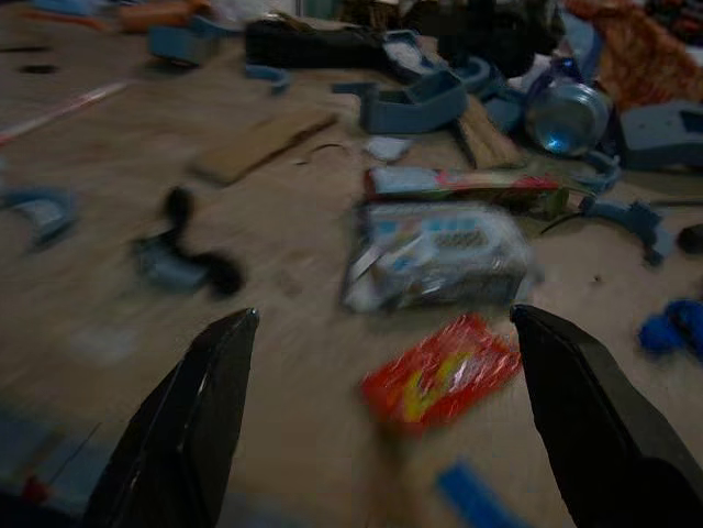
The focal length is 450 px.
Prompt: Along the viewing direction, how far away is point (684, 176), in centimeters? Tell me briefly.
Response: Point (684, 176) has a depth from the camera of 39.4 centimeters.

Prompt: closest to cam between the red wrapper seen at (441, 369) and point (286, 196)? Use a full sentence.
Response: For the red wrapper seen at (441, 369) versus point (286, 196), closer to the camera is the red wrapper seen at (441, 369).

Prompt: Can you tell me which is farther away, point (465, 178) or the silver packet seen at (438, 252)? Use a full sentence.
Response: From the camera's viewpoint, the farther of point (465, 178) and the silver packet seen at (438, 252) is point (465, 178).

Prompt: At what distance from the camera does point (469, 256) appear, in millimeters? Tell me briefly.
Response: The camera is separated from point (469, 256) by 245 millimeters.

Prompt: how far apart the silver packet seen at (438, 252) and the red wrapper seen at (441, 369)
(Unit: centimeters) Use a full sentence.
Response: The segment joining the silver packet seen at (438, 252) and the red wrapper seen at (441, 369) has a length of 6.8 centimeters.

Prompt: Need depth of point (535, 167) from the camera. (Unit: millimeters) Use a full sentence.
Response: From the viewpoint of this photo, point (535, 167) is 382 millimeters away.

